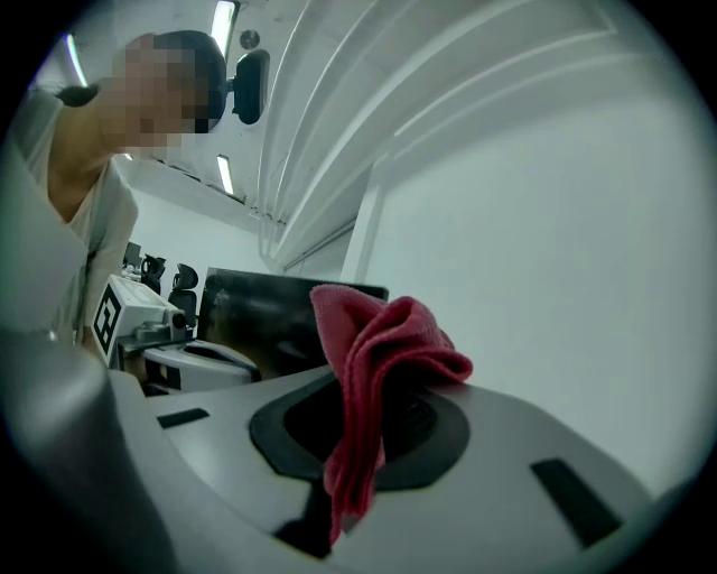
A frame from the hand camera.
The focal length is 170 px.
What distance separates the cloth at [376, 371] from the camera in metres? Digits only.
0.078
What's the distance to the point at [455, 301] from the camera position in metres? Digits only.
0.233
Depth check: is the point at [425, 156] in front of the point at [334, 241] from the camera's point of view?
yes
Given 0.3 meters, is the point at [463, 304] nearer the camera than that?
yes
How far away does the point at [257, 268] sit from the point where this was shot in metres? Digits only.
3.505
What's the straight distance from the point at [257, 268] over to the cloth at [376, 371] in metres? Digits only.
4.171
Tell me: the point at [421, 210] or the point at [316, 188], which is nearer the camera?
point at [421, 210]
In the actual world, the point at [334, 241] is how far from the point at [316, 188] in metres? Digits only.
0.419
